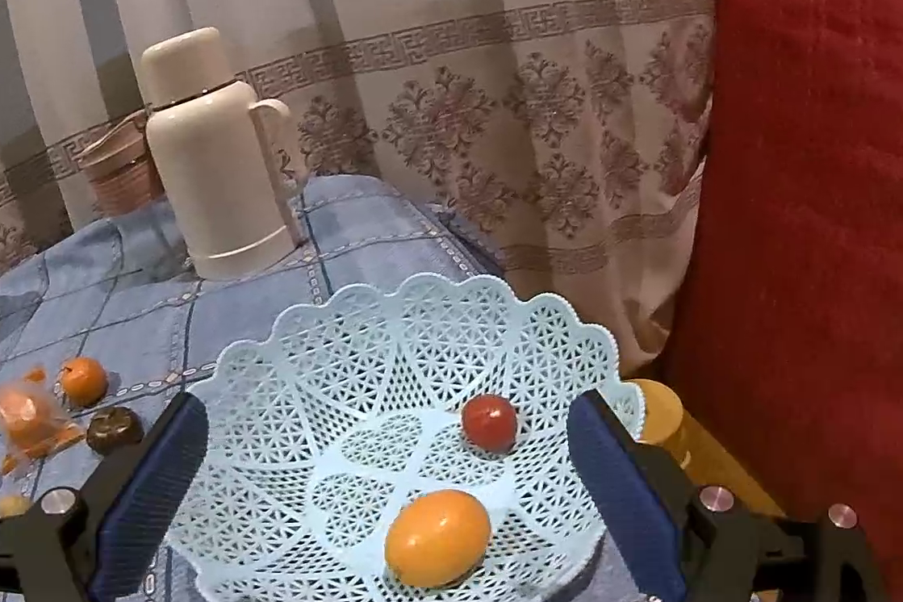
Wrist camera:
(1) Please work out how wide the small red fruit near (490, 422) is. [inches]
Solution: Around 1.1 in
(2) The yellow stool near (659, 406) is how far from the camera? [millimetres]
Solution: Around 904 mm
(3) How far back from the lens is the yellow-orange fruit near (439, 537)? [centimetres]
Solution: Around 16.7 cm
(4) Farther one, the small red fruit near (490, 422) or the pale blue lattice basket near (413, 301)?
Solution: The pale blue lattice basket
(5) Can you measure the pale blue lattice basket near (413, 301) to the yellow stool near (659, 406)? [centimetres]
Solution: Around 87.8 cm
